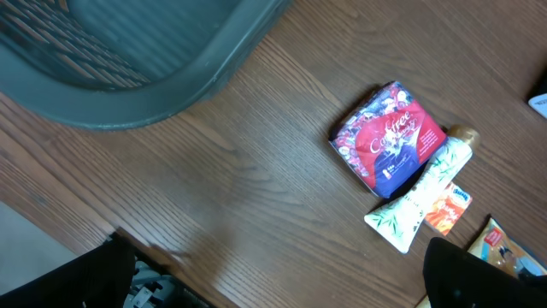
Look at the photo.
Can you work out the 3D position of the tube relative to the camera? Please use x right, y forward, z up and give the numbers in m. -> 0.177, 0.404, -0.094
